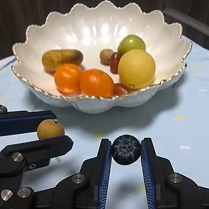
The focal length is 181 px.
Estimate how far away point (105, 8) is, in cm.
36.3
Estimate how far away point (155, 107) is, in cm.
25.8
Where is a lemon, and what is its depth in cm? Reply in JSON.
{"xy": [136, 69], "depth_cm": 23.9}
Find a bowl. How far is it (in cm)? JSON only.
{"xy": [94, 26], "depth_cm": 36.7}
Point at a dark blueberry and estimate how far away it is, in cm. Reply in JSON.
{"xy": [126, 149], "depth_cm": 11.6}
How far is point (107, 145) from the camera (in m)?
0.11
